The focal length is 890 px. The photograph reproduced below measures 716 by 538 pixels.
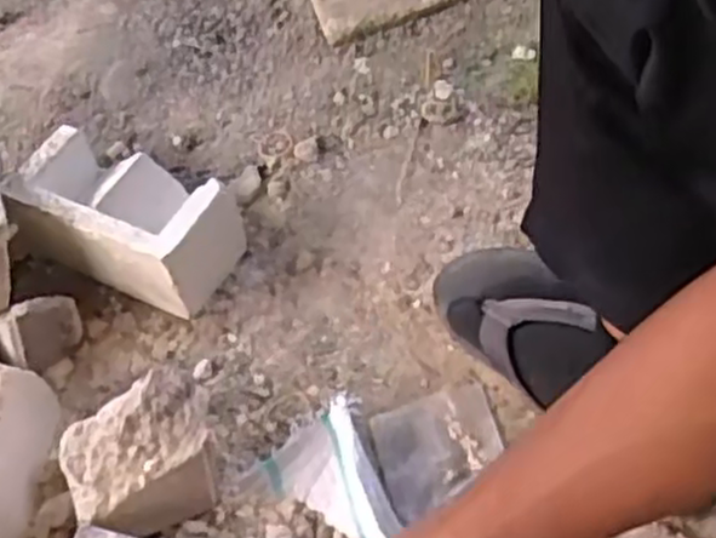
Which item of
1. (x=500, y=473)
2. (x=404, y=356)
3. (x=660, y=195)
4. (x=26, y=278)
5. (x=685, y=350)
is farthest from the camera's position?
(x=26, y=278)

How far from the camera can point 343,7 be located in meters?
0.99

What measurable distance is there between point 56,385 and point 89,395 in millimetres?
31

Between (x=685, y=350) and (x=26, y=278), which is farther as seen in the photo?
(x=26, y=278)

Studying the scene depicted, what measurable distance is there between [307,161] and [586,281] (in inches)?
16.13

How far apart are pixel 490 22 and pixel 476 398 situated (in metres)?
0.43

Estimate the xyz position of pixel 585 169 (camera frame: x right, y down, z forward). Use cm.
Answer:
(13.3, -5.9, 51.7)

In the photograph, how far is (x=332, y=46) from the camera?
38.73 inches

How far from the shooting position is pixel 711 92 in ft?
1.38

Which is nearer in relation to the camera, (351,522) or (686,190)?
(686,190)

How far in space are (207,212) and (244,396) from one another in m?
0.17

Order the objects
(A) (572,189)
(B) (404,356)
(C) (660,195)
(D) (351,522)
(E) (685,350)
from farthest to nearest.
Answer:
(B) (404,356) > (D) (351,522) > (A) (572,189) > (C) (660,195) > (E) (685,350)

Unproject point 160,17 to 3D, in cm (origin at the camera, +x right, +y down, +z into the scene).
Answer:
(-25.3, -32.2, 111.1)

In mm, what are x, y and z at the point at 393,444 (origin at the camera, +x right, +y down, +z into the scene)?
(29, 137, 746)

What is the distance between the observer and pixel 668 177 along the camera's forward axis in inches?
18.19

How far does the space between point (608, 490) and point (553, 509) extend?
0.03 metres

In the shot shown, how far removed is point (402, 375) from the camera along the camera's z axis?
2.608ft

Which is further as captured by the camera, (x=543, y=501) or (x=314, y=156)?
(x=314, y=156)

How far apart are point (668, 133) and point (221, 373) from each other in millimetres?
499

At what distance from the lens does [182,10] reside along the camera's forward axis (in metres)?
1.12

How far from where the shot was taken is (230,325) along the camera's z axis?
2.797 feet

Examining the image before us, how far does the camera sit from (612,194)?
507 mm

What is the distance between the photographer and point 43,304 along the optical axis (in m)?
0.81
